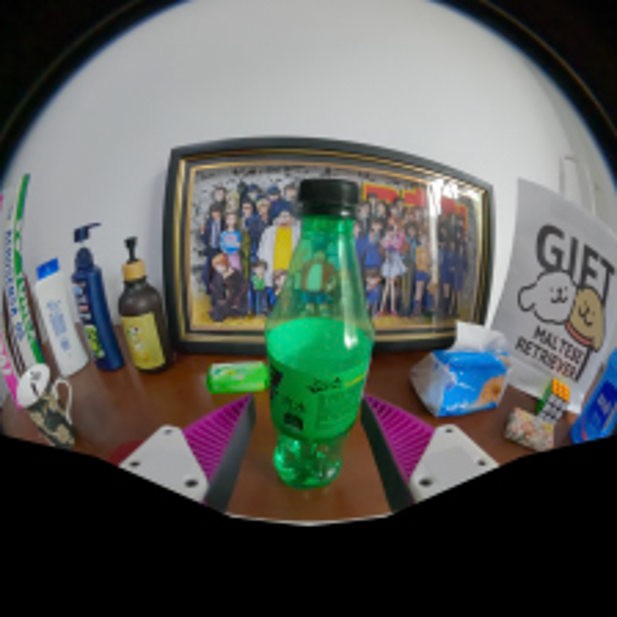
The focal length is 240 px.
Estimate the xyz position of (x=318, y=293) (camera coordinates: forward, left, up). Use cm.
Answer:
(11.5, -0.4, 0.7)

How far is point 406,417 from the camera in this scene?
0.383 ft

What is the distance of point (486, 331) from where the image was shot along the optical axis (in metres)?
0.254

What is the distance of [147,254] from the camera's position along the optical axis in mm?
398

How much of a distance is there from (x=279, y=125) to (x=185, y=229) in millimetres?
253

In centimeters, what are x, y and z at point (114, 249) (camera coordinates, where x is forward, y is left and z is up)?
(37.9, 42.2, 12.7)

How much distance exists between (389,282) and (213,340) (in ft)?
1.013

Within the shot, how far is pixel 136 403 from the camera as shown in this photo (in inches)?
9.88

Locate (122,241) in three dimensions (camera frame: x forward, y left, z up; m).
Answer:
(0.378, 0.394, 0.141)

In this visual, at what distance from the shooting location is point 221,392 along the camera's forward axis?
30.1 centimetres

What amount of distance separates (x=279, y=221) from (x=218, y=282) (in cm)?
13.4

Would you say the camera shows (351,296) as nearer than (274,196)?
Yes

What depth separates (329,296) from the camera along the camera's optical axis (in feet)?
0.376

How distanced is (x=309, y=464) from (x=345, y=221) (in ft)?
0.557

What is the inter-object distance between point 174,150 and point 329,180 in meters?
0.352

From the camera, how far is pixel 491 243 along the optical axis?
37.4cm

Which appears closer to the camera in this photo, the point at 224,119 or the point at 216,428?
the point at 216,428

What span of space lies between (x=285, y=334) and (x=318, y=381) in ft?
0.095

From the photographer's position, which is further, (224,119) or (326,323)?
(224,119)

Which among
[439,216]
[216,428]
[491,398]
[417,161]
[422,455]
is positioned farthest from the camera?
[439,216]

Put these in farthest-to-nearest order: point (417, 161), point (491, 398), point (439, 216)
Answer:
point (439, 216)
point (417, 161)
point (491, 398)

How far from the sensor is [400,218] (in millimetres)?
368

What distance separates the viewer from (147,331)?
28.6 centimetres
